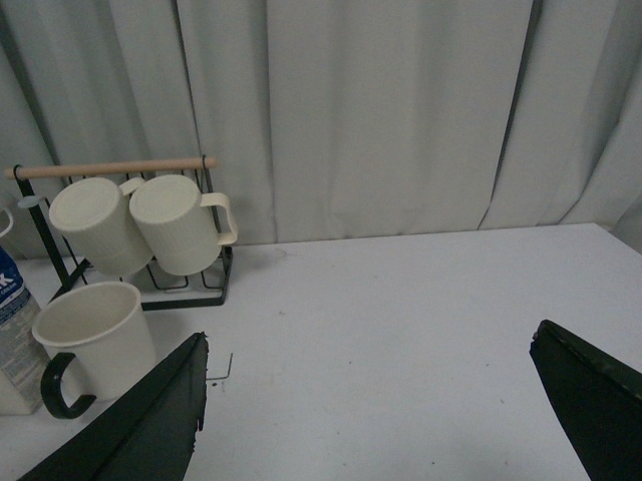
The fingertips would come level with the small white cup located at column 90, row 214 after a forward move of 12.0 inches.
The TCP must translate sideways to align with the small white cup located at column 90, row 214, by 10.0 inches left.
